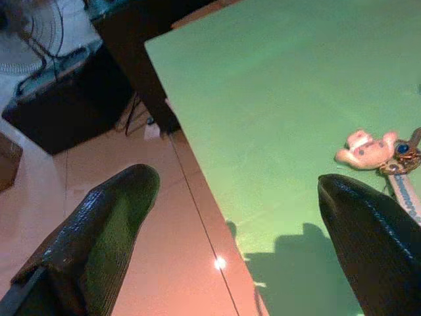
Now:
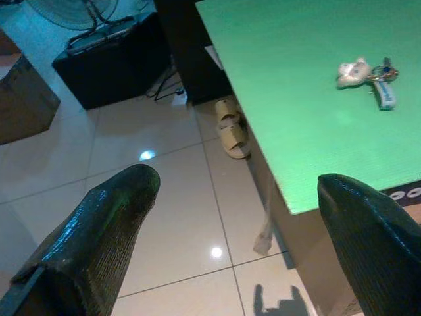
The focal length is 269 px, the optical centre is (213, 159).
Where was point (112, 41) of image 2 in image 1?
[66, 78]
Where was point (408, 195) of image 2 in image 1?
out of view
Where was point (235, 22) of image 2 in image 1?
[196, 64]
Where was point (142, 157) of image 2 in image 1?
hidden
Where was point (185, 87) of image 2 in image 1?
[154, 117]
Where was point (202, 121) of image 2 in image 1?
[180, 152]
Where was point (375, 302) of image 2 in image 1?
on the gripper
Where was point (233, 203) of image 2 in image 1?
[229, 246]
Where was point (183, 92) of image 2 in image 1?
[154, 122]
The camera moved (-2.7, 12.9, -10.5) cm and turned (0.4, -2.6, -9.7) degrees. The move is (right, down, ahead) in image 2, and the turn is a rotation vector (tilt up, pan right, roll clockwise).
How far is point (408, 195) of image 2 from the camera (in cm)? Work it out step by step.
Match in image 1: out of view, so can't triangulate
Estimated depth ≈ 26.3 cm
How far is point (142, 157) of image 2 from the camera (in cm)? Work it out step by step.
Match in image 1: hidden, so can't triangulate
Estimated depth ≈ 111.9 cm
